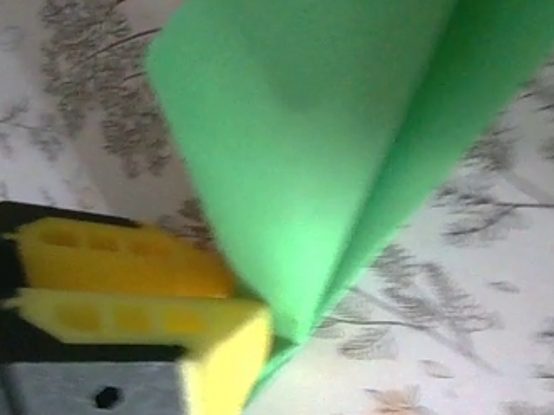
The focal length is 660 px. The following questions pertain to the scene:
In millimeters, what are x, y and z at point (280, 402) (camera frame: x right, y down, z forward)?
(1, 55, 185)

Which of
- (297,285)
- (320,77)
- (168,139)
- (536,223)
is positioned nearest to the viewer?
(320,77)

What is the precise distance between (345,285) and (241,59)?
0.231 feet

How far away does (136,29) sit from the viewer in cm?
19.8

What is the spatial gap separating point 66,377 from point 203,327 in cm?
3.4

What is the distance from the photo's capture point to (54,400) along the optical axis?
0.131 m

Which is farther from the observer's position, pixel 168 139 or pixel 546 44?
pixel 168 139

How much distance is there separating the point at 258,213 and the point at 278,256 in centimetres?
1.4

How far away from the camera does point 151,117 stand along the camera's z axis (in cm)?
20.0

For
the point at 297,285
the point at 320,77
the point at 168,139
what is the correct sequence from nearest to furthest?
the point at 320,77, the point at 297,285, the point at 168,139

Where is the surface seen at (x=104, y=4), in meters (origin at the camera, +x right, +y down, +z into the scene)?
(-0.053, -0.063, 0.205)

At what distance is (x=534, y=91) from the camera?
12.7cm

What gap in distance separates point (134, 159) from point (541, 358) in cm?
13.3

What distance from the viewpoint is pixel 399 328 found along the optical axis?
0.156 m

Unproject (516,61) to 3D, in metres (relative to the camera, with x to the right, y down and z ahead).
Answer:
(0.047, -0.029, 0.127)

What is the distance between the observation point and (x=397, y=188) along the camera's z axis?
147mm

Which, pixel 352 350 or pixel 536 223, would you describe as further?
pixel 352 350

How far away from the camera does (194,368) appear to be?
141mm

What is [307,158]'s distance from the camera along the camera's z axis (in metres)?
0.123

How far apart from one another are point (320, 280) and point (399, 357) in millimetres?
29

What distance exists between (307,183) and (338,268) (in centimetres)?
3.7

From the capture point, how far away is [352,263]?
0.157m

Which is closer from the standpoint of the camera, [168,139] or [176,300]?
[176,300]
